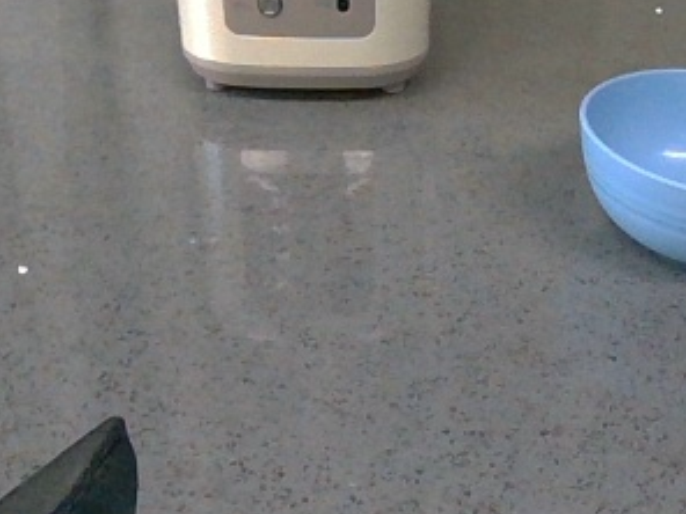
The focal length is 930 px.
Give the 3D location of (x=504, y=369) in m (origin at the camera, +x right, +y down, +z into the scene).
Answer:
(0.061, 0.043, 0.348)

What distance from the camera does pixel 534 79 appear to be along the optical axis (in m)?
0.595

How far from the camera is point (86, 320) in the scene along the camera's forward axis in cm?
37.9

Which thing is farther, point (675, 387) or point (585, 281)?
point (585, 281)

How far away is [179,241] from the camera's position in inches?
16.92

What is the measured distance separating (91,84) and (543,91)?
0.925 ft

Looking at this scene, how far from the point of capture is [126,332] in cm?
37.2

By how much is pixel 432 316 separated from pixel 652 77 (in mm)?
176

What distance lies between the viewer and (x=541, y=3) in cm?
73.3

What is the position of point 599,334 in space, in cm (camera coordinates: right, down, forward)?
(10.3, 3.1, 36.5)

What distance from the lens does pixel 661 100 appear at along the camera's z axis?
45.1cm

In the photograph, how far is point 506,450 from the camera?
0.313 meters

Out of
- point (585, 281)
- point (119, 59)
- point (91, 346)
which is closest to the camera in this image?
point (91, 346)

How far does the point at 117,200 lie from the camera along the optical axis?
1.523ft

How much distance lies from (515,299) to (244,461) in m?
0.138

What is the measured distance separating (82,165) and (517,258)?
235 millimetres

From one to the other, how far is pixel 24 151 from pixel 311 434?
10.77 inches

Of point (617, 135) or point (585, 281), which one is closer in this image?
point (585, 281)

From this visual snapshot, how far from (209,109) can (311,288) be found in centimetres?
19.6

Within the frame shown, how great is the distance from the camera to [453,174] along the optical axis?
48.2cm

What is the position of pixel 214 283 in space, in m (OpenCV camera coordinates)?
(-0.054, 0.011, 0.400)

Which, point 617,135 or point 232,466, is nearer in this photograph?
point 232,466

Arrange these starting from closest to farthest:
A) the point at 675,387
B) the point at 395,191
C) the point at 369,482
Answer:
the point at 369,482, the point at 675,387, the point at 395,191
